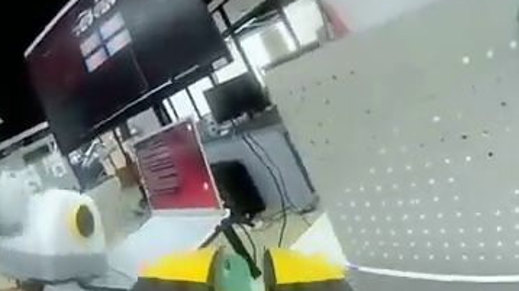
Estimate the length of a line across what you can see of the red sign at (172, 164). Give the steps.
True span ≈ 21.9 cm
Edge pixels: (162, 130), (187, 209)
Span in pixels = √((187 − 162)² + (209 − 130)²) = 83 px
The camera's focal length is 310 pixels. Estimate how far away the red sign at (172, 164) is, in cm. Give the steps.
Distance = focal length × true span ÷ span in pixels = 310 × 21.9 ÷ 83 = 81.8 cm
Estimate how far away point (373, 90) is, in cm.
31.2
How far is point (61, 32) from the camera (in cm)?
70.9
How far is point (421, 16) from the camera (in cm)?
23.9
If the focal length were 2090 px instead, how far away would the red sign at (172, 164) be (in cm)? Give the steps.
Distance = focal length × true span ÷ span in pixels = 2090 × 21.9 ÷ 83 = 551.5 cm
